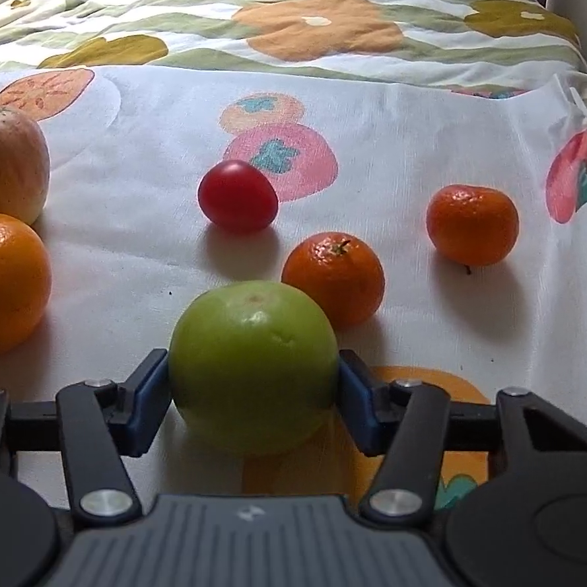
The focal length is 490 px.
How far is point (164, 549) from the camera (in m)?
0.05
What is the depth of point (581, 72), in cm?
58.2
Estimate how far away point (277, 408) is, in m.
0.12
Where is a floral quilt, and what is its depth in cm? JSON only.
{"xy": [242, 10], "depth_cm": 82.1}
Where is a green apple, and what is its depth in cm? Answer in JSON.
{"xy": [253, 366], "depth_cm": 11.5}
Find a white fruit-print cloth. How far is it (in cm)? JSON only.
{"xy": [144, 154], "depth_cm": 26.3}
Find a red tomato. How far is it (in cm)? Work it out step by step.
Position in the image: (236, 196)
Edges: (209, 169), (267, 227)
Size in pixels = √((267 − 209)² + (227 − 169)²) = 82 px
Physical size ≈ 3.6 cm
Distance = focal length × physical size / size in pixels = 490 × 3.6 / 82 = 21.5 cm
